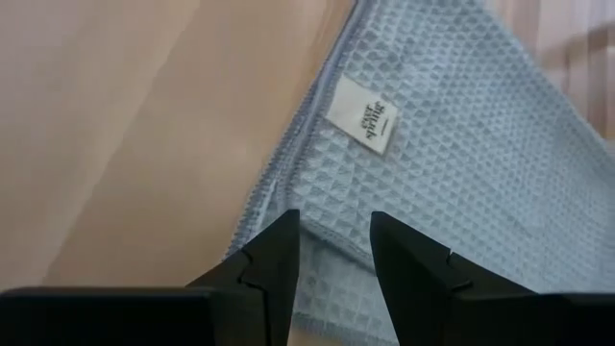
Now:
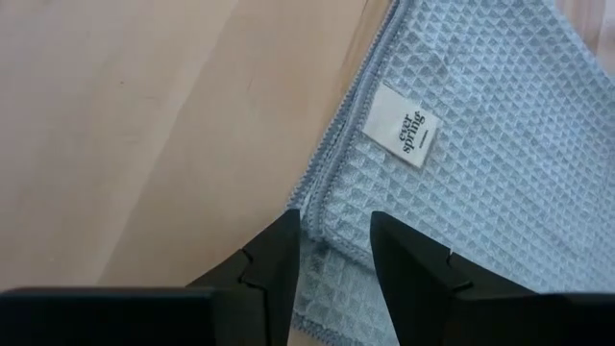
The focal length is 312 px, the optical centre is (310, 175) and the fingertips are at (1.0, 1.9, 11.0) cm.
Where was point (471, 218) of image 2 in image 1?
[434, 200]
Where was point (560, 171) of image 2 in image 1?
[512, 158]
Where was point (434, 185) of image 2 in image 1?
[397, 169]
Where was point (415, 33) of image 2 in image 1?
[373, 31]
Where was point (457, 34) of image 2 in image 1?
[412, 36]
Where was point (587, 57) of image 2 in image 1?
[526, 59]
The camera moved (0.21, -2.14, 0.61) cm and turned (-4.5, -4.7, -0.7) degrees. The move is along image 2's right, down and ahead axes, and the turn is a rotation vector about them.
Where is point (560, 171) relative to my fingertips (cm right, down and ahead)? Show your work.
In image 1: (512, 158)
Lens distortion: small
Corrected for the turn = (512, 158) rotated by (4.5, 4.7, 0.7) degrees = (553, 134)
Shift in y = 134 - 171 = -37 px
Pixels from centre = 134 - 175 = -41 px
Depth = (focal length * move down - pixels from centre * move ahead) / shift = (312 * (-2.14) - (-41) * 0.61) / (-37) = (-667.68 - (-25.01)) / (-37) = -642.67 / (-37) = 17.4 cm
Right of the camera ~ 14.2 cm
Down from the camera ~ -0.2 cm
Offset = (right, down, depth) - fingertips = (14.2, -0.2, 17.4) - (1.0, 1.9, 11.0) = (13.2, -2.1, 6.4) cm
Is that point where the fingertips would close? no
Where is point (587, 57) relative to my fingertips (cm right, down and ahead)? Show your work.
In image 1: (526, 59)
Lens distortion: small
Corrected for the turn = (526, 59) rotated by (4.5, 4.7, 0.7) degrees = (577, 25)
Shift in y = 25 - 57 = -32 px
Pixels from centre = 25 - 175 = -150 px
Depth = (focal length * move down - pixels from centre * move ahead) / shift = (312 * (-2.14) - (-150) * 0.61) / (-32) = (-667.68 - (-91.5)) / (-32) = -576.18 / (-32) = 18.0 cm
Right of the camera ~ 16.2 cm
Down from the camera ~ -6.9 cm
Offset = (right, down, depth) - fingertips = (16.2, -6.9, 18.0) - (1.0, 1.9, 11.0) = (15.2, -8.8, 7.0) cm
Is that point where the fingertips would close? no
